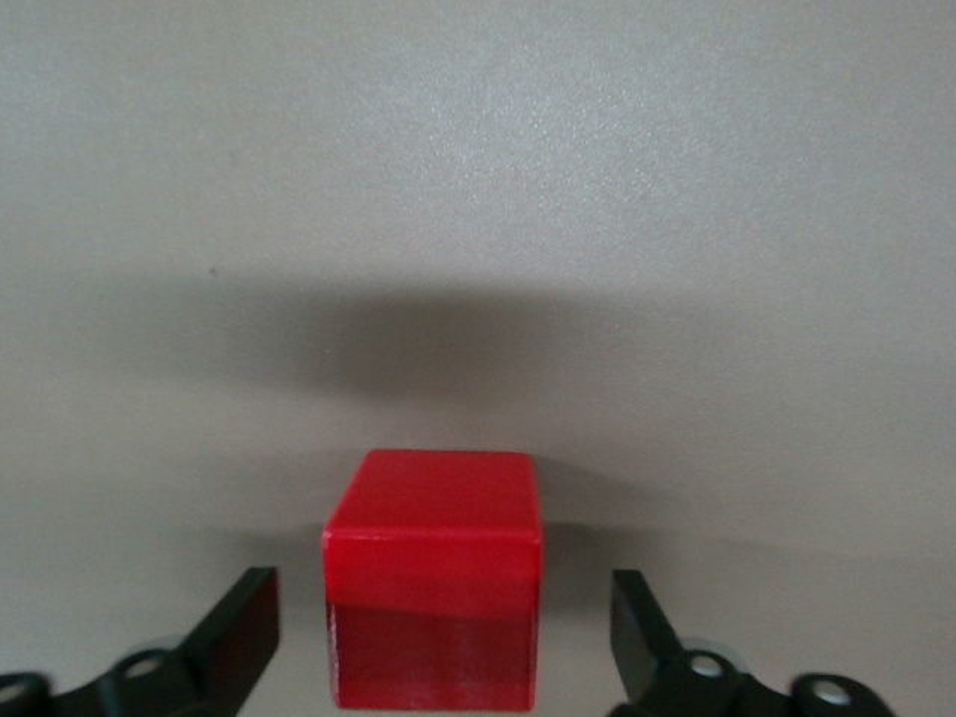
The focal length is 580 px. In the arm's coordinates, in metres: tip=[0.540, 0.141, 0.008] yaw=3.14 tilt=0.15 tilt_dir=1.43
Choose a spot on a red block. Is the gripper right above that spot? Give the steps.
Red block: pixel (433, 534)
Going straight down, the gripper lands at: (446, 583)
Gap right in the picture: about 0.001 m
Gap up in the picture: about 0.032 m
Picture right, in the arm's axes = (cos(yaw), sin(yaw)) = (cos(3.14), sin(3.14)) = (-1.000, 0.002)
Picture up, in the arm's axes = (-sin(yaw), cos(yaw)) = (-0.002, -1.000)
Move = gap right * picture right + gap up * picture up = 0.001 * (-1.000, 0.002) + 0.032 * (-0.002, -1.000) = (-0.001, -0.032) m
New position = tip + move = (0.540, 0.141) + (-0.001, -0.032) = (0.539, 0.109) m
Length of the move = sqrt((-0.001)^2 + (-0.032)^2) = 0.032 m
Lined up (within 0.02 m)? 0.032 >= 0.02, so no
